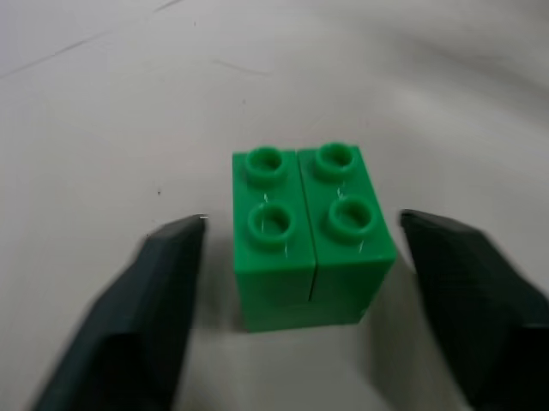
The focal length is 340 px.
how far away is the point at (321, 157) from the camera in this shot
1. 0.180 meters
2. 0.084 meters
2
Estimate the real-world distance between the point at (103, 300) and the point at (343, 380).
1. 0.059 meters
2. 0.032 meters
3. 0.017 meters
1
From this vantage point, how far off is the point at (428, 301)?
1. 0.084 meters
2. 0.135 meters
1
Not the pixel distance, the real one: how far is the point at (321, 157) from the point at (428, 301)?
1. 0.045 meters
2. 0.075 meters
1
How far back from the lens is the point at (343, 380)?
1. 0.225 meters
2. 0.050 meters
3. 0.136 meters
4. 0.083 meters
4
